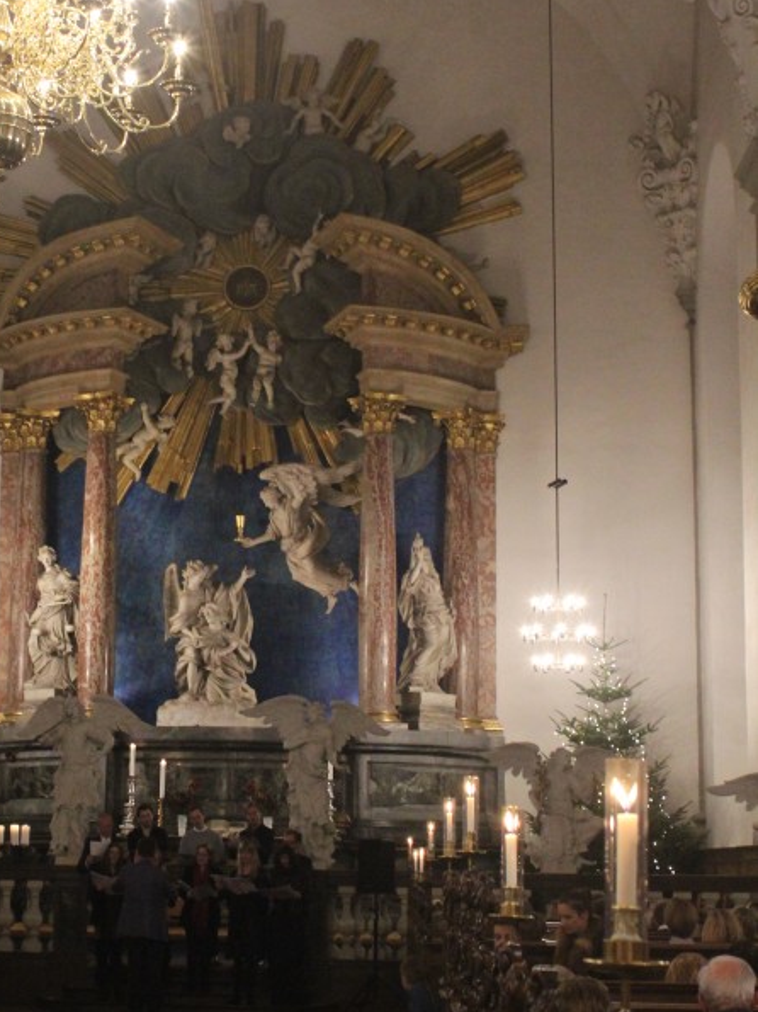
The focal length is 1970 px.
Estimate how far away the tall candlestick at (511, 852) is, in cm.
663.3
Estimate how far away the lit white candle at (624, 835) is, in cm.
423.8
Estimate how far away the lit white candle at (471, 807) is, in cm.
946.1
